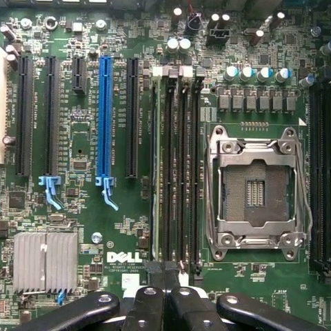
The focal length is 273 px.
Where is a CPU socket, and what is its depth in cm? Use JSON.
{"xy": [255, 190], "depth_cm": 20.9}
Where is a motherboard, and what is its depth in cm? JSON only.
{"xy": [87, 227], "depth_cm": 20.8}
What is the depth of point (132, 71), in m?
0.203
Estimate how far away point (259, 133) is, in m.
0.213
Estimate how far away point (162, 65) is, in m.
0.213
